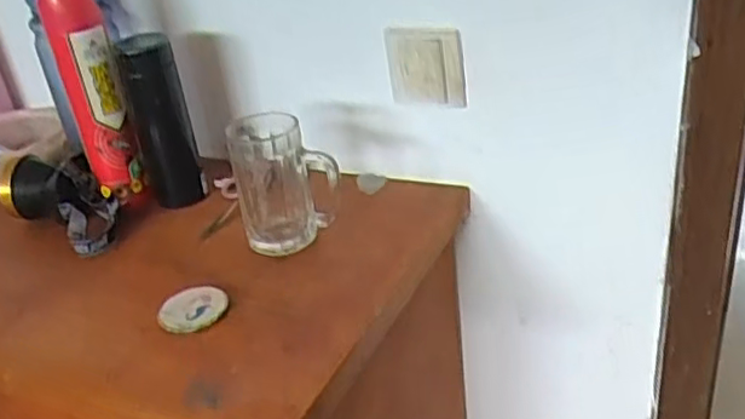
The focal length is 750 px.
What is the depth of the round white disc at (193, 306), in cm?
74.2
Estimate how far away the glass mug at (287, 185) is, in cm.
82.4
